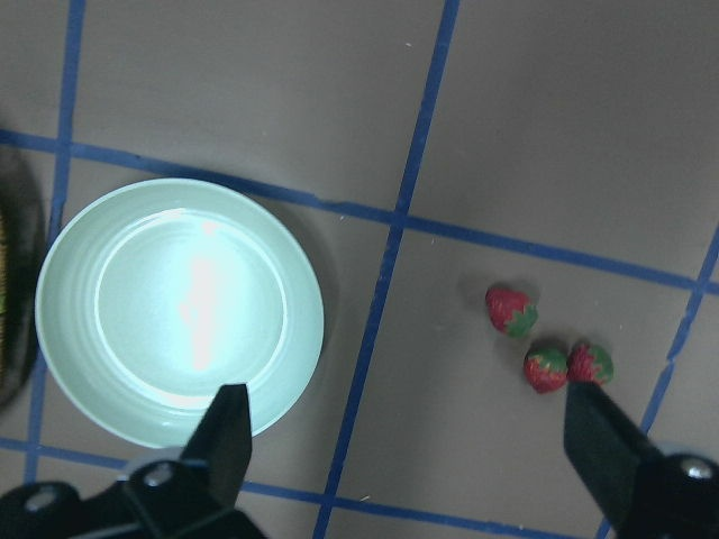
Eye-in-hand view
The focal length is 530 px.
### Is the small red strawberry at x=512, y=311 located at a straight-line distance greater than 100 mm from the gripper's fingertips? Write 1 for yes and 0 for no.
1

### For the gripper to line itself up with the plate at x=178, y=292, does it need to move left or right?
Left.

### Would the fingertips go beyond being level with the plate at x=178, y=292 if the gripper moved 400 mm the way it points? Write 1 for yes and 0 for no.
1

